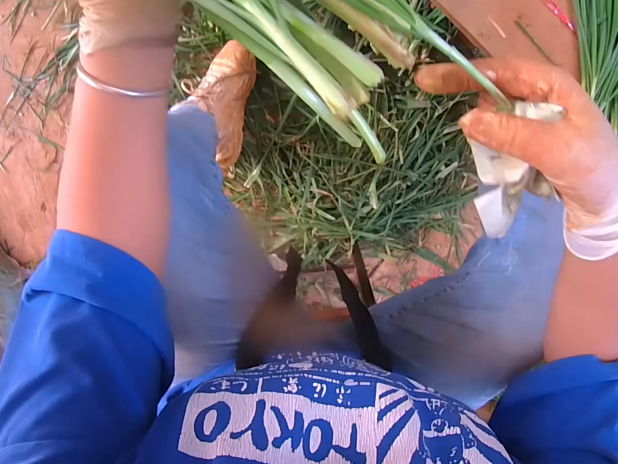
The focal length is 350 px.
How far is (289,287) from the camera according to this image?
418mm

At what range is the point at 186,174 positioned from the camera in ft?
0.96

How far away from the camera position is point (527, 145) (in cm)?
13.3

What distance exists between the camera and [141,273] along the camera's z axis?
0.22 metres

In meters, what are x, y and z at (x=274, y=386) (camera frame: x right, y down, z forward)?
(-0.022, 0.103, 0.211)

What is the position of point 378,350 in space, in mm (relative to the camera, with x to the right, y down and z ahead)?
(72, 124, 340)

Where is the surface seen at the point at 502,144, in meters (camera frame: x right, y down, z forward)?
(0.093, -0.039, 0.141)

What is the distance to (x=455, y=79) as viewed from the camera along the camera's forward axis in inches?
6.32

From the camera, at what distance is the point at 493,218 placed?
0.577 feet

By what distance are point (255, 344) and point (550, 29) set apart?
480 mm

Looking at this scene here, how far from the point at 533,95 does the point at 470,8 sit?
19.7 centimetres

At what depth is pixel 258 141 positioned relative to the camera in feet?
2.31

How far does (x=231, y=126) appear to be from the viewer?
63.1cm

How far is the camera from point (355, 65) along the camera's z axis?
138mm
